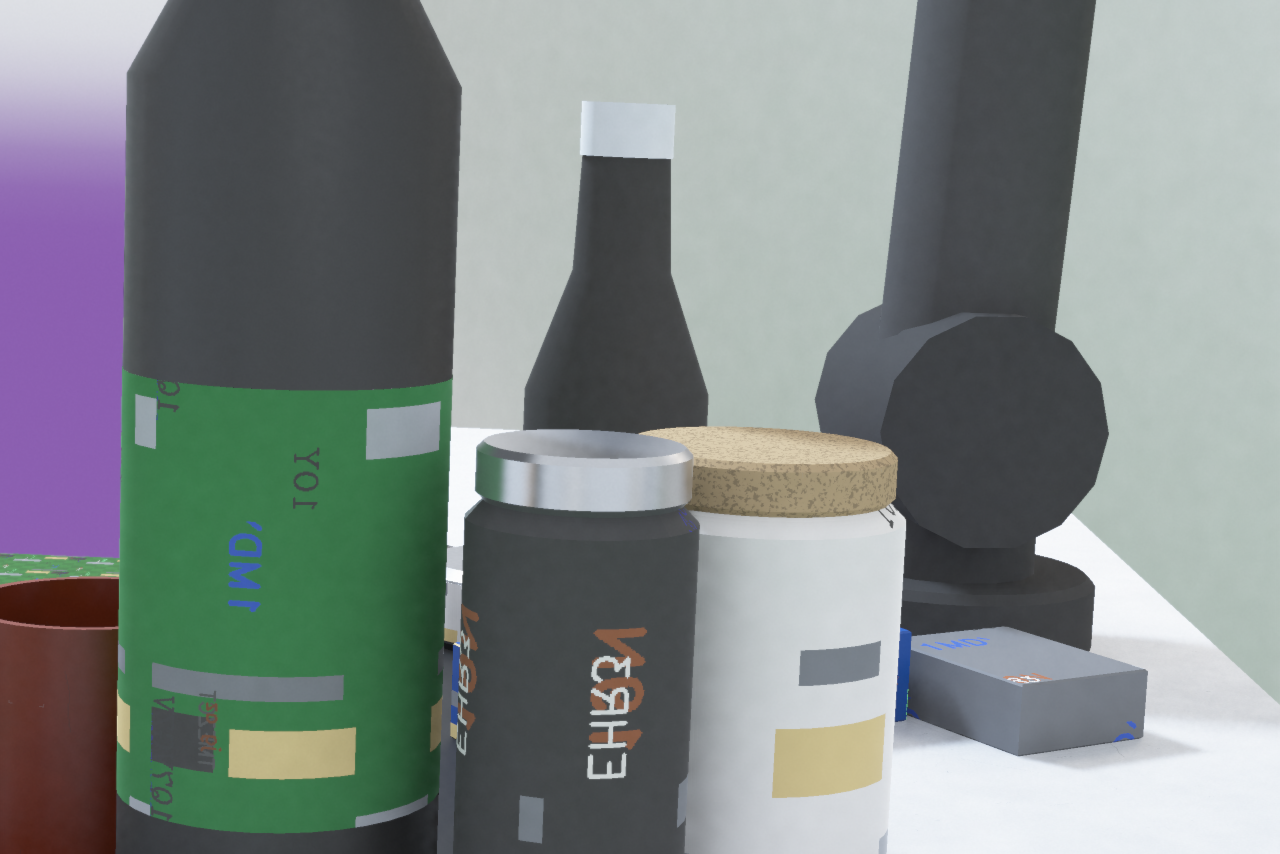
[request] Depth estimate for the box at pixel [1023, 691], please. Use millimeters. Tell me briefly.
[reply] Close to 857 millimeters.
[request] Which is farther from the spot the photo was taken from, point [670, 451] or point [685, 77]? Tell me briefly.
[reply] Looks like point [685, 77].
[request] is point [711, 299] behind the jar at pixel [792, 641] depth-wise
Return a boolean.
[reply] true
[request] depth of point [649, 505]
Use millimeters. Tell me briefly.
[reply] About 586 millimeters from the camera.
